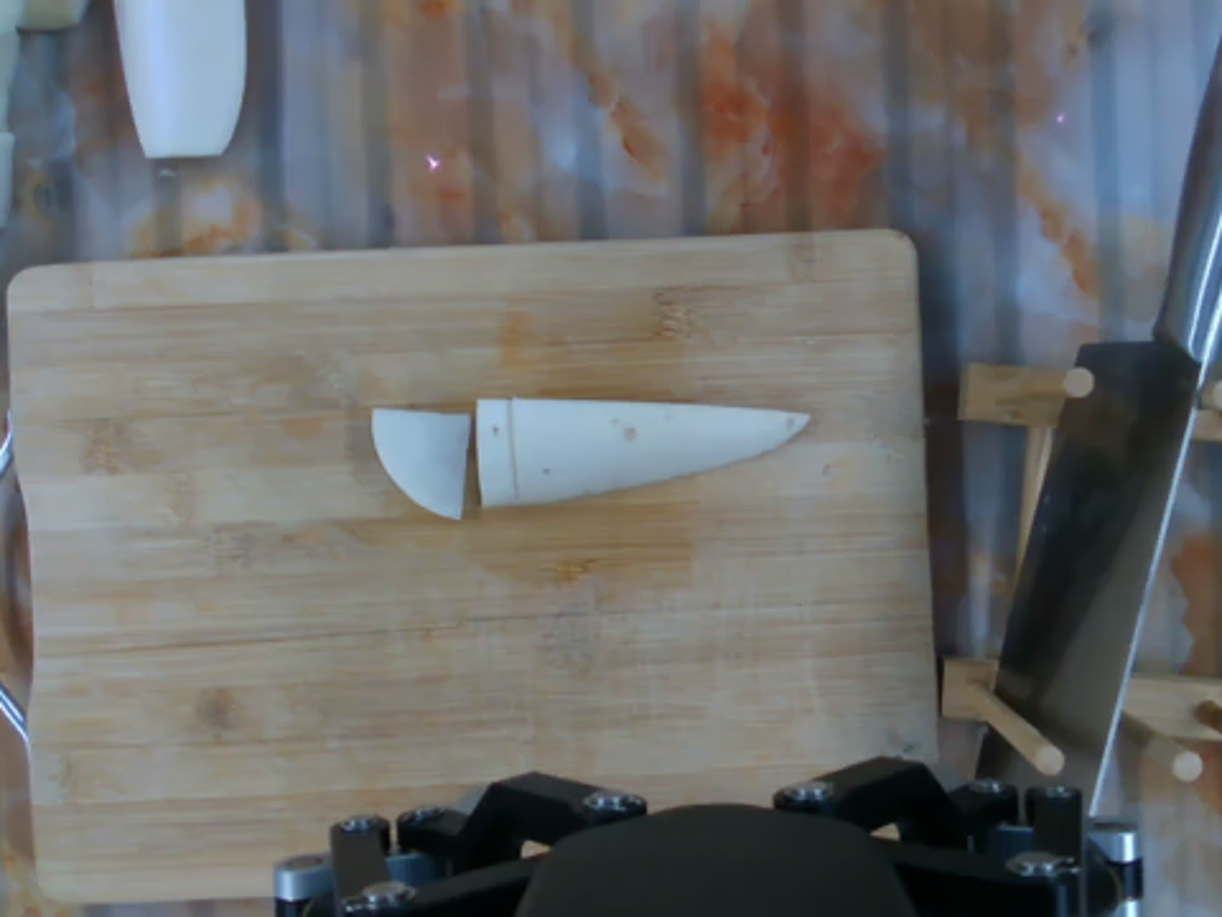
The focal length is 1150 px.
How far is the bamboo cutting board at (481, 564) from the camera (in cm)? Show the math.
Physical size ≈ 32.9 cm
Edges: (35, 587), (922, 543)
Size in the image = √((922 − 35)² + (587 − 543)²) = 888 px
Distance from the camera = focal length × physical size / size in the image = 1150 × 32.9 / 888 = 42.6 cm
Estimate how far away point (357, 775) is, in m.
0.43
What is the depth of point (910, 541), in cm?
43.1
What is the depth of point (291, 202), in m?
0.44
